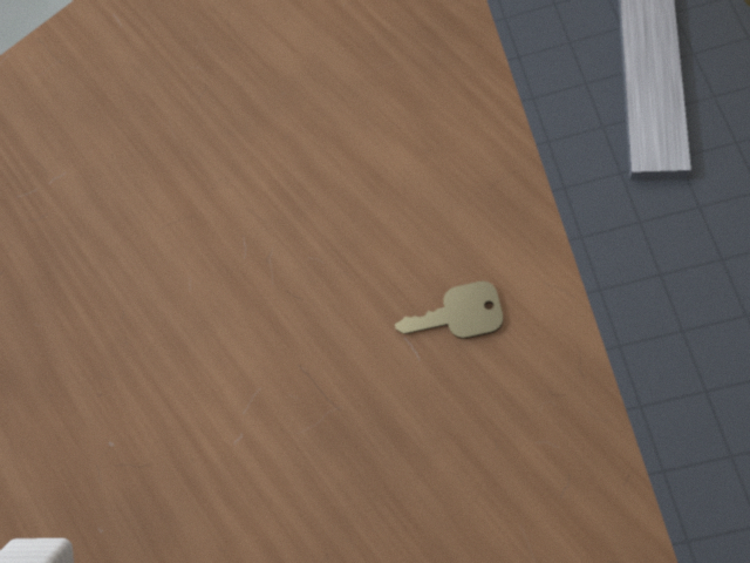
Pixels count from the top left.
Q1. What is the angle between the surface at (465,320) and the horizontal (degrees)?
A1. 0

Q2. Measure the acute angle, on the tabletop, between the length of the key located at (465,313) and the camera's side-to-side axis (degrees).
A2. 10

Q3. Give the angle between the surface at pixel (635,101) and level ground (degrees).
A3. 0

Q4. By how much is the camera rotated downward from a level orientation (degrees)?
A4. 66

